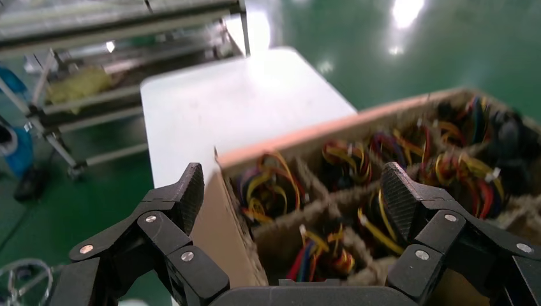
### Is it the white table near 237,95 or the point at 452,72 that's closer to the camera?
The white table near 237,95

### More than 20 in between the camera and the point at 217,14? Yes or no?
Yes

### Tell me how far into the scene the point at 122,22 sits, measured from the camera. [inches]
43.0 in

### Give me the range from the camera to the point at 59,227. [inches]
52.3 in

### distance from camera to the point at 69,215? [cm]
137.3 cm

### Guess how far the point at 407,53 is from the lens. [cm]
225.7 cm

